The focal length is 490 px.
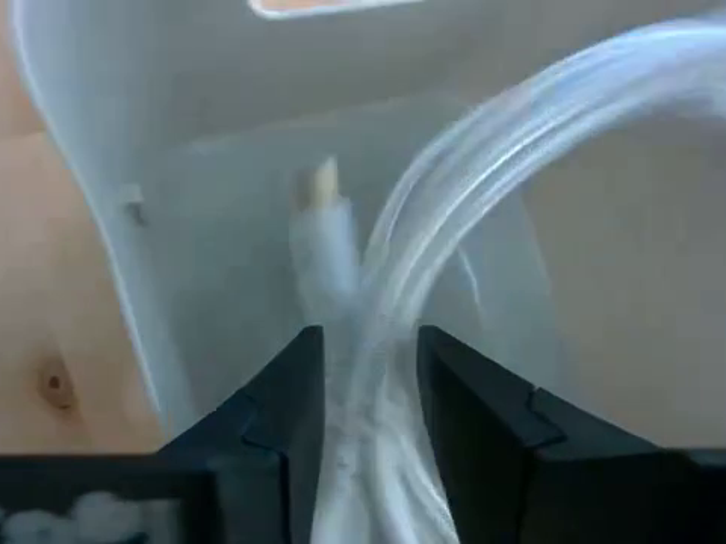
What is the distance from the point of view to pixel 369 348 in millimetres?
106

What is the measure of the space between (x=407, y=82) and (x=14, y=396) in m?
0.144

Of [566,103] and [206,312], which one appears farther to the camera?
[206,312]

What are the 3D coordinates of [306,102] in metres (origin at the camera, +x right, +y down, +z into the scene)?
(-0.017, -0.051, 0.147)

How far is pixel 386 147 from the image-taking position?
16.4 centimetres

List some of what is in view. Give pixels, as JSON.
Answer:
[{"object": "white cable coil", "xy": [460, 180]}]

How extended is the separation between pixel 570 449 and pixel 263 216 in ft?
0.361

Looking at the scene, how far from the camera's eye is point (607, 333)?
6.66 inches

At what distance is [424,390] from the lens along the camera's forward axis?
0.108m

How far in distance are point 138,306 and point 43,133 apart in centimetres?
5.5

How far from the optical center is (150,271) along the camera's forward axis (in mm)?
136

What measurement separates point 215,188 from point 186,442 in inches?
3.88

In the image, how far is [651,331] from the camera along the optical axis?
165mm

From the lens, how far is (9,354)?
12.3 cm

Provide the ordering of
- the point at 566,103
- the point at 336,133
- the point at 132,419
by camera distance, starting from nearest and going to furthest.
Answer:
1. the point at 566,103
2. the point at 132,419
3. the point at 336,133

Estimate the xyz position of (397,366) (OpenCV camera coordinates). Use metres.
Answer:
(0.007, 0.020, 0.107)

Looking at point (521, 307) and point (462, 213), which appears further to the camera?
point (521, 307)

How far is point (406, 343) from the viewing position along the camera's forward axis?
10.6cm
